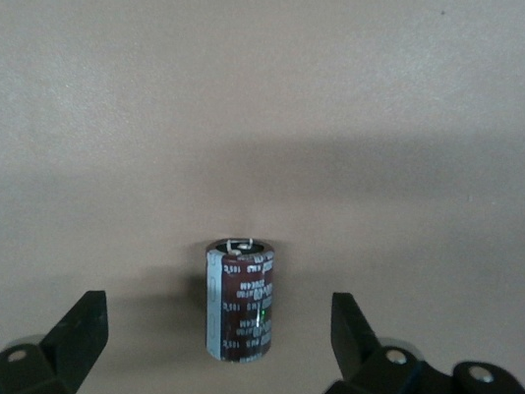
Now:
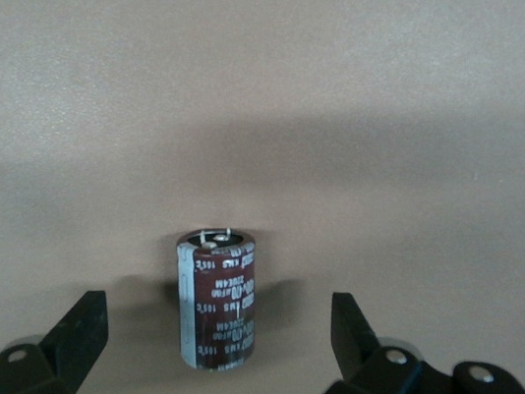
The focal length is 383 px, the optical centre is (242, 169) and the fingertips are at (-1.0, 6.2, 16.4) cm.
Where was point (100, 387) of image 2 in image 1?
[132, 374]
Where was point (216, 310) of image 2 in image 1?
[240, 309]
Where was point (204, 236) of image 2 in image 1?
[230, 244]
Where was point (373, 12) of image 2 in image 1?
[381, 53]
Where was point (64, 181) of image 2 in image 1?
[108, 193]
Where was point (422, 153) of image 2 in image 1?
[422, 177]
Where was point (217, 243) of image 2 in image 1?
[241, 251]
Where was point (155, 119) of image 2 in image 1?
[190, 141]
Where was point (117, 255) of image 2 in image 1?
[152, 259]
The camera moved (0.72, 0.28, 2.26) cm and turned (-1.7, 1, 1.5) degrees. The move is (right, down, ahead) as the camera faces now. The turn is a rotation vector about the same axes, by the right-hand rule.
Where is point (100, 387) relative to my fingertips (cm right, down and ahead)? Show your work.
Same point in image 1: (132, 374)
Lens distortion: small
Without the rotation = (132, 374) rotated by (1.7, -1, -1.5) degrees = (132, 363)
Parallax in x = 132 - 100 = 32 px
Pixels from centre = 132 - 242 = -110 px
Depth = (focal length * move right - pixels from centre * move ahead) / parallax = (383 * 0.72 - (-110) * 2.26) / 32 = (275.76 - (-248.6)) / 32 = 524.36 / 32 = 16.4 cm
Right of the camera ≈ -6.2 cm
Down from the camera ≈ 9.5 cm
From the fingertips = (right, down, depth) - fingertips = (-6.2, 9.5, 16.4) - (-1.0, 6.2, 16.4) = (-5.2, 3.3, 0.0) cm
Between the fingers? no
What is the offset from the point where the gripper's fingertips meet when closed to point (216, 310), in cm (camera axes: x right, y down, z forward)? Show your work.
Same point in image 1: (240, 309)
Lens distortion: small
Without the rotation = (240, 309) rotated by (1.7, -1, -1.5) degrees = (237, 296)
Parallax in x = 237 - 216 = 21 px
Pixels from centre = 237 - 242 = -5 px
Depth = (focal length * move right - pixels from centre * move ahead) / parallax = (383 * 0.72 - (-5) * 2.26) / 21 = (275.76 - (-11.3)) / 21 = 287.06 / 21 = 13.7 cm
Right of the camera = (x - centre x) * depth / focal length = (216 - 242) * 13.7 / 383 = -0.9 cm
Down from the camera = (y - centre y) * depth / focal length = (310 - 169) * 13.7 / 383 = 5.0 cm
From the fingertips = (right, down, depth) - fingertips = (-0.9, 5.0, 13.7) - (-1.0, 6.2, 16.4) = (0.1, -1.2, -2.7) cm
Between the fingers? maybe
